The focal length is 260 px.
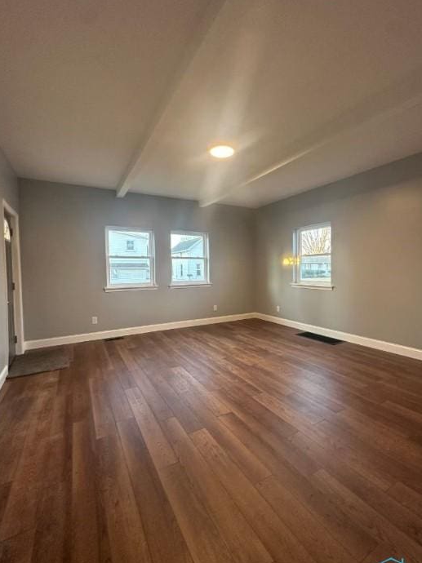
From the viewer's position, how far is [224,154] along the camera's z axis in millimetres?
3196

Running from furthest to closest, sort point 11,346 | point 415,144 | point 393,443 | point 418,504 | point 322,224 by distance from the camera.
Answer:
1. point 322,224
2. point 11,346
3. point 415,144
4. point 393,443
5. point 418,504

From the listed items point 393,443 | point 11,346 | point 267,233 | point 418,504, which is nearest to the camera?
point 418,504

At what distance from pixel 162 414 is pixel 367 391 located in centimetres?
204

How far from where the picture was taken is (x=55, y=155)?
338 cm

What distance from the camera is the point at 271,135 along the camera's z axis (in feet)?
9.32

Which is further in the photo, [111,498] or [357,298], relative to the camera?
[357,298]

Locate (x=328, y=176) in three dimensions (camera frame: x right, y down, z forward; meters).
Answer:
(1.91, -1.70, 4.08)

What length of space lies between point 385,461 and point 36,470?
2249mm

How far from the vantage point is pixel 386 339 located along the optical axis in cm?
371

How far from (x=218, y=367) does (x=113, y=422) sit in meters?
1.45

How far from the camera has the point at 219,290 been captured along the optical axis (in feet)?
19.6

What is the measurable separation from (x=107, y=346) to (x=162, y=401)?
220cm

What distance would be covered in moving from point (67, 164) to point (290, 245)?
4131mm

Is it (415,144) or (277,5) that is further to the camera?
(415,144)

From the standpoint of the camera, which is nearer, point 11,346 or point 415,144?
point 415,144

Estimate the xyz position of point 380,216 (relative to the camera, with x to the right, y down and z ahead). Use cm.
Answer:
(251, -96, 370)

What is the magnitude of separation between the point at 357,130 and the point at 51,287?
192 inches

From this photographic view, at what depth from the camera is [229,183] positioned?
4.47 meters

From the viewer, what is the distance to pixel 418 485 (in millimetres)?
1460

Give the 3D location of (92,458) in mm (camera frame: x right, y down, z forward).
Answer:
(-793, 1195, 1777)

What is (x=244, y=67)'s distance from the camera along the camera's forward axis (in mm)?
1853

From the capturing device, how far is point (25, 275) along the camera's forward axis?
4260 mm
